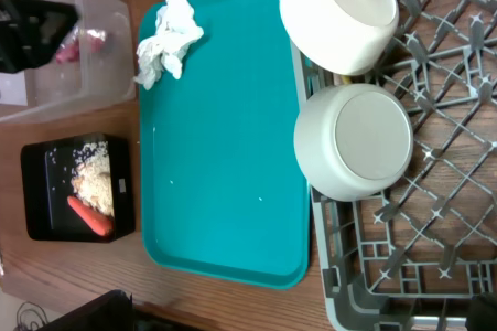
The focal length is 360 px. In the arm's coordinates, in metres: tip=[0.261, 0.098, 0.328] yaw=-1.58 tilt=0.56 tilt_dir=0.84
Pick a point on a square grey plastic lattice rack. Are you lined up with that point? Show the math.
Square grey plastic lattice rack: at (468, 232)
Where the gripper would land: (428, 194)
Offset right in the picture ≈ 0.041 m
Offset up in the picture ≈ -0.039 m
Picture right, in the arm's axes = (cos(yaw), sin(yaw)) = (cos(-1.58), sin(-1.58)) = (-0.009, -1.000)
Picture up, in the arm's axes = (-sin(yaw), cos(yaw)) = (1.000, -0.009)
Move = offset right × picture right + offset up × picture up = 0.041 × (-0.009, -1.000) + (-0.039) × (1.000, -0.009) = (-0.039, -0.041) m
Target = tip + move = (0.261, 0.098) + (-0.039, -0.041) = (0.222, 0.057) m
Length of the move = √((-0.039)² + (-0.041)²) = 0.057 m
Lined up (within 0.02 m)? 0.057 ≥ 0.02, so no
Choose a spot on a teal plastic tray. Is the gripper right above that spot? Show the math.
Teal plastic tray: at (226, 206)
Where the gripper would land: (428, 194)
Offset right in the picture ≈ -0.281 m
Offset up in the picture ≈ -0.036 m
Picture right, in the arm's axes = (cos(yaw), sin(yaw)) = (cos(-1.58), sin(-1.58)) = (-0.009, -1.000)
Picture up, in the arm's axes = (-sin(yaw), cos(yaw)) = (1.000, -0.009)
Move = offset right × picture right + offset up × picture up = -0.281 × (-0.009, -1.000) + (-0.036) × (1.000, -0.009) = (-0.033, 0.281) m
Target = tip + move = (0.261, 0.098) + (-0.033, 0.281) = (0.228, 0.379) m
Length of the move = √((-0.033)² + 0.281²) = 0.283 m
Lined up (within 0.02 m)? 0.283 ≥ 0.02, so no
